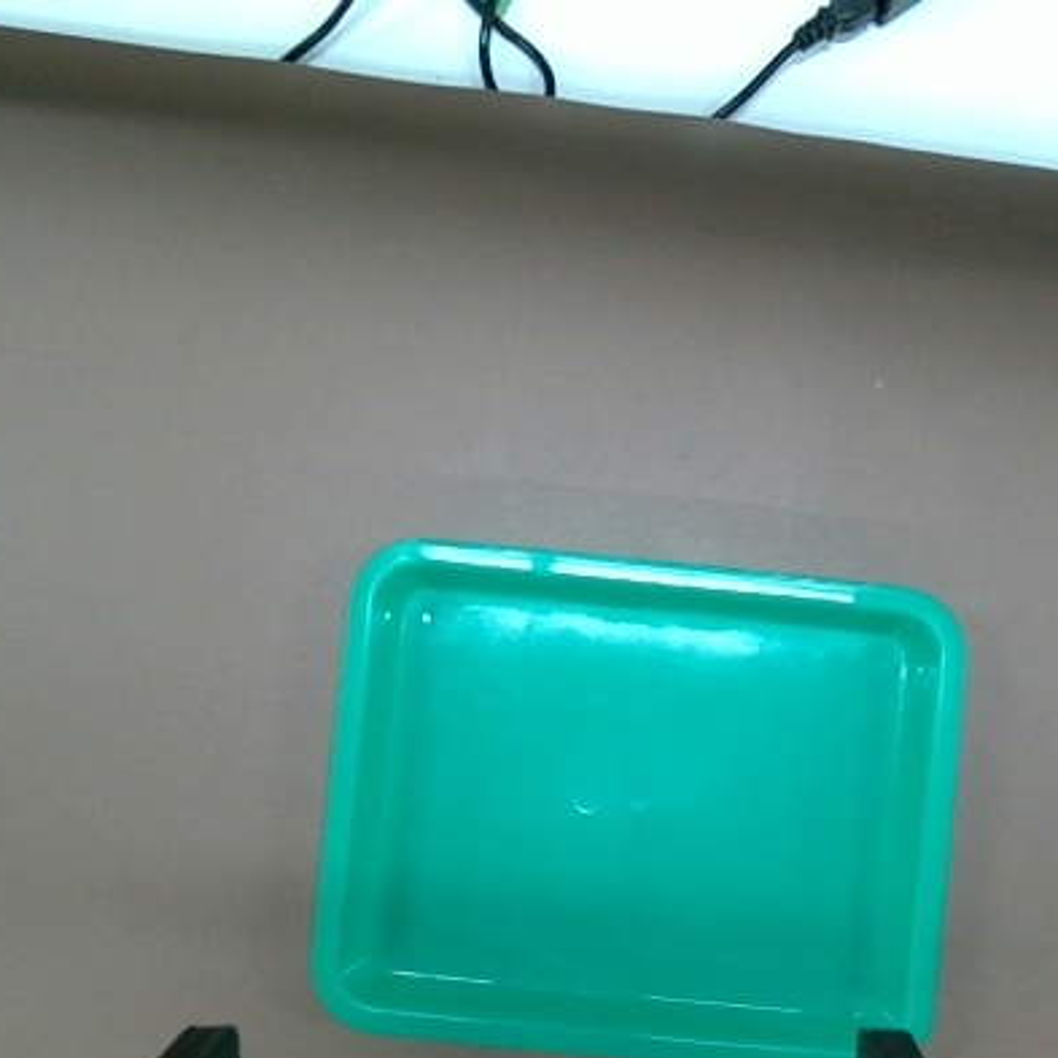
I'm about to grab the green tray. How wide is it? Answer in mm. Answer in a sentence.
=> The estimated width of the green tray is 333 mm.
From where this photo was taken, how far away is the green tray? Answer in mm. Answer in a sentence.
=> In this image, the depth of the green tray is roughly 585 mm.
